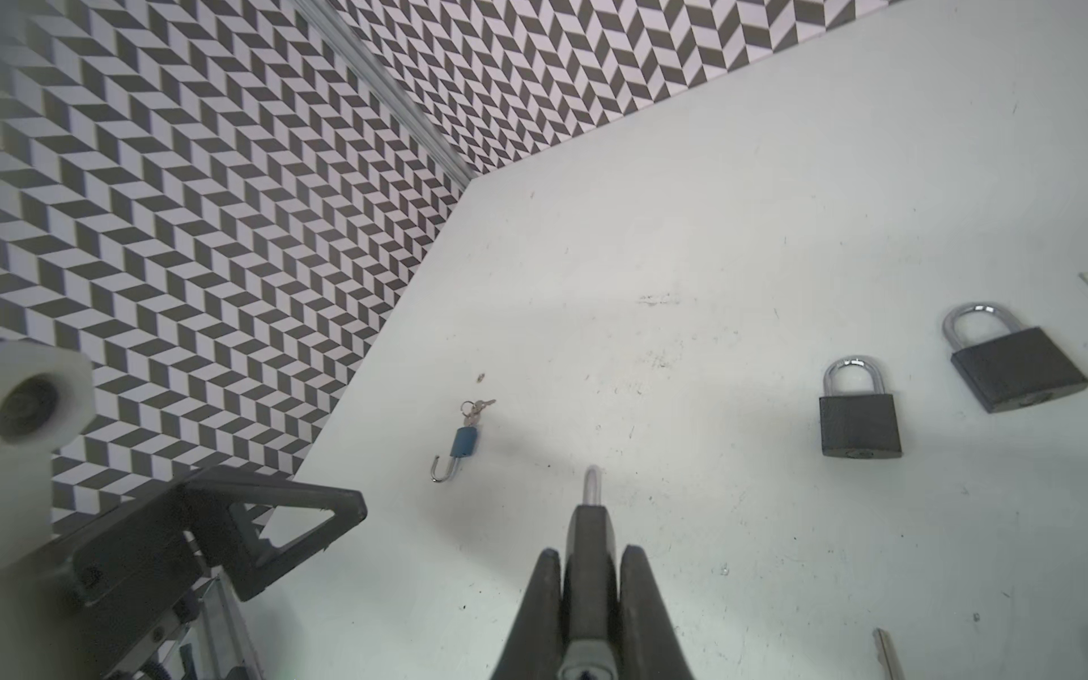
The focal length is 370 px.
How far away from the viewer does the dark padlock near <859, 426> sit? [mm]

185

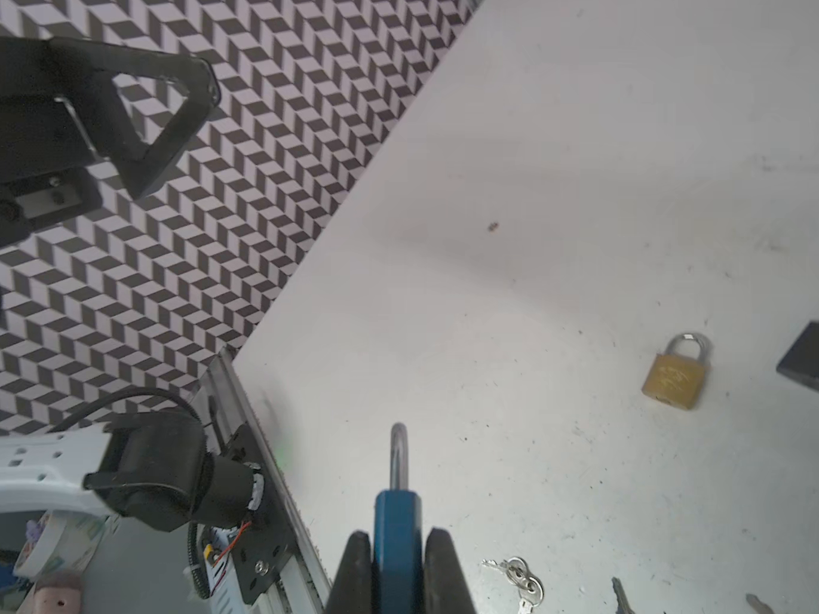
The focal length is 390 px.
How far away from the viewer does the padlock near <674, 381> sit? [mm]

229

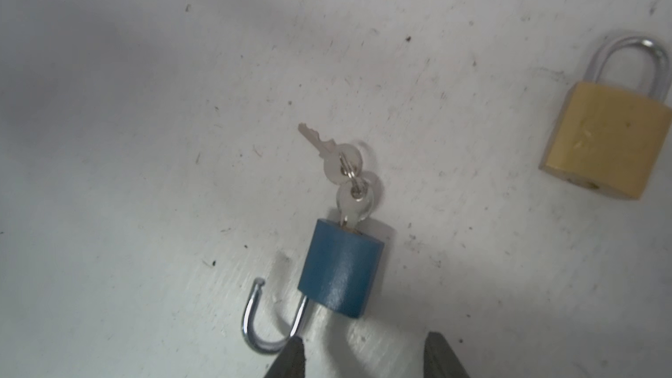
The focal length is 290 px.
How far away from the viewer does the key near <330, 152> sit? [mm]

110

